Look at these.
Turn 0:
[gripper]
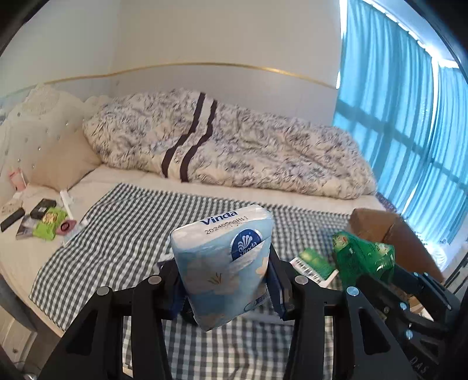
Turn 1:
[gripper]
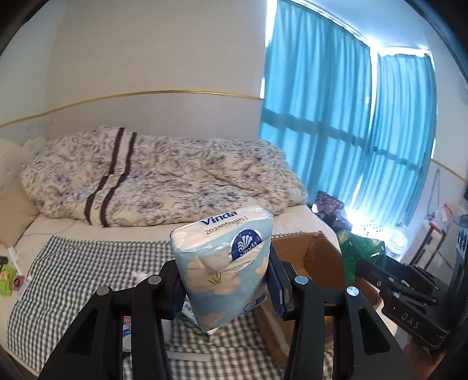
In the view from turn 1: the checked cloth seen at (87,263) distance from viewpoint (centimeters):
44.5
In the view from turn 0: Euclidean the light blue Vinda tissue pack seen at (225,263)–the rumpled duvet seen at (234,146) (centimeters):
87.8
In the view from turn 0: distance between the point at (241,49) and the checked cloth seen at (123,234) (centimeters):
143.2
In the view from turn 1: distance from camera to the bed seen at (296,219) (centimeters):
78.3
